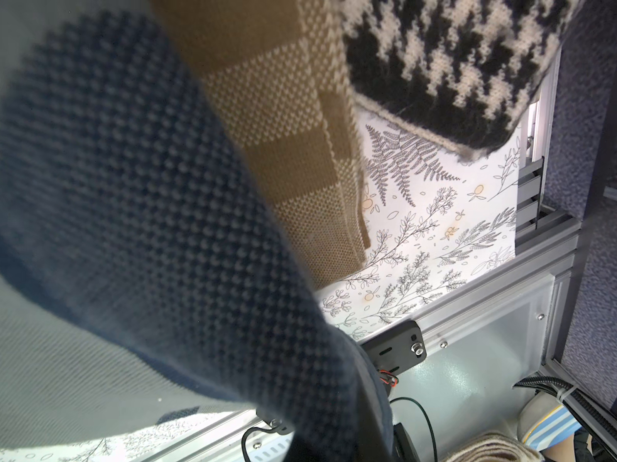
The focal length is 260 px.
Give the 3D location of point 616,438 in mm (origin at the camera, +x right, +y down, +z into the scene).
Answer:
(416, 262, 310)

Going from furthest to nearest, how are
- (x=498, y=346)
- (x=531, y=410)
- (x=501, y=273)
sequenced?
1. (x=531, y=410)
2. (x=498, y=346)
3. (x=501, y=273)

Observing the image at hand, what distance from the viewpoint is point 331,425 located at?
0.202ft

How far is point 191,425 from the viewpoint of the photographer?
0.278 m

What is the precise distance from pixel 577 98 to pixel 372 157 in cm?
21.8

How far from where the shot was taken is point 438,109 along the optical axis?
0.424ft

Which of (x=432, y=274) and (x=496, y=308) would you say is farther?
(x=496, y=308)

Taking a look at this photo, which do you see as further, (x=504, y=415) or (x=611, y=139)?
(x=504, y=415)

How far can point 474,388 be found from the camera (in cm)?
38.0

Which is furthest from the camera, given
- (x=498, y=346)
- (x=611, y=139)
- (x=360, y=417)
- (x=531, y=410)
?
(x=531, y=410)

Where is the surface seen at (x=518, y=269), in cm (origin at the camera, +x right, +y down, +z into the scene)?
(24.5, 4.2, 28.0)

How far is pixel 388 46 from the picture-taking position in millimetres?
110

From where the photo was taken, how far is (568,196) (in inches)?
10.43

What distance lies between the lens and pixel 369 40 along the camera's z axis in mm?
106

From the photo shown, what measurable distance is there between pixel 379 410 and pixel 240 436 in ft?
1.004

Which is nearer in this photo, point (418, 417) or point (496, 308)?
point (496, 308)

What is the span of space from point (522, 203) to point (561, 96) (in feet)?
0.328

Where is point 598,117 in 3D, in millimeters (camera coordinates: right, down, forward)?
(261, -96, 211)

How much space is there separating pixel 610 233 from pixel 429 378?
256 millimetres

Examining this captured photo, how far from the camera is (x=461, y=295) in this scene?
278mm

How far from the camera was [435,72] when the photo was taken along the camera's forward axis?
0.123 metres

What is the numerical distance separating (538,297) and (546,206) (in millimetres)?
115

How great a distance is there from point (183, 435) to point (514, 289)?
40.3 cm
